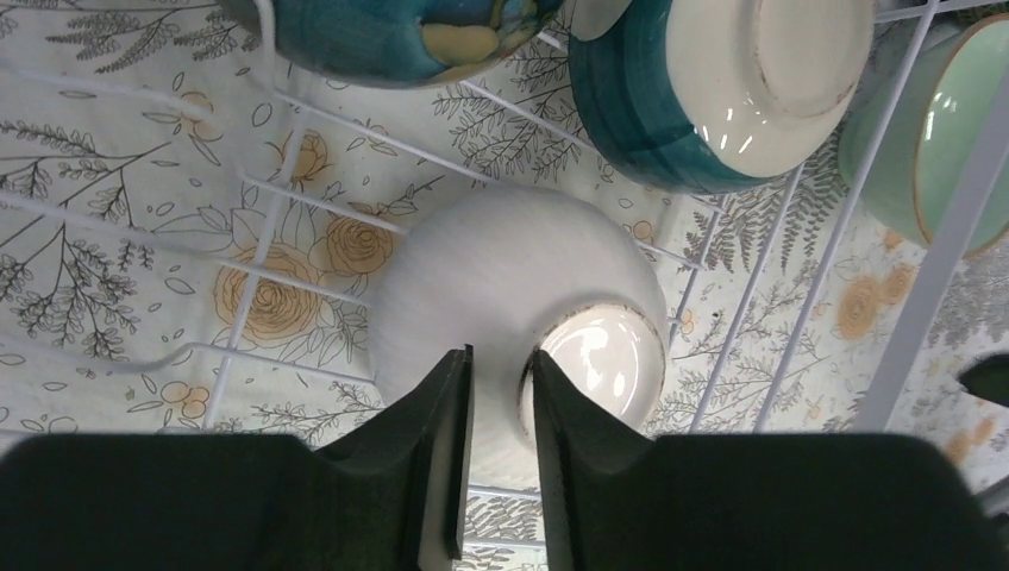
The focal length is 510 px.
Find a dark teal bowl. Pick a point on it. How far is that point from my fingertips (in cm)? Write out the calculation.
Where the fingertips would meet: pixel (499, 355), depth ≈ 14.9 cm
Dark teal bowl: pixel (398, 44), depth ≈ 11.8 cm
Ahead = object depth - fingertip depth = 11.8 - 14.9 = -3.1 cm
Right of the fingertips ≈ -2.3 cm
Down from the fingertips ≈ -7.6 cm
Distance = √(ahead² + right² + down²) = √((-3.1)² + (-2.3)² + (-7.6)²) = 8.5 cm
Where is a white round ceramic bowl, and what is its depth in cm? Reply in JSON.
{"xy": [516, 276], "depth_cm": 15.6}
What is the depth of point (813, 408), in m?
0.353
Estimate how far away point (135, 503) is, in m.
0.032
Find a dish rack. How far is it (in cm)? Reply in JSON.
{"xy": [929, 302], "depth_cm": 21.3}
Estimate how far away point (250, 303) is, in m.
0.200
